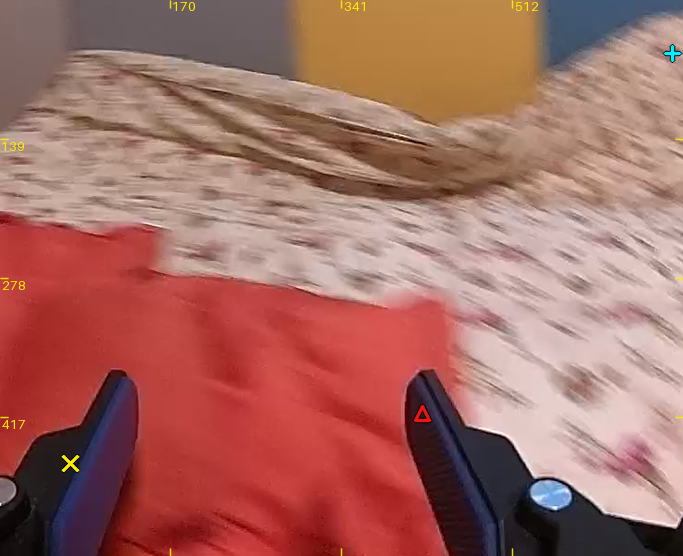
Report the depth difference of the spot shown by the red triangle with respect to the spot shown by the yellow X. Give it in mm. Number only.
26
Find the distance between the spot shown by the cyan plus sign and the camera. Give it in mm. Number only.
772
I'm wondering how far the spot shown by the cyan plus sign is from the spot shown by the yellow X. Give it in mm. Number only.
996
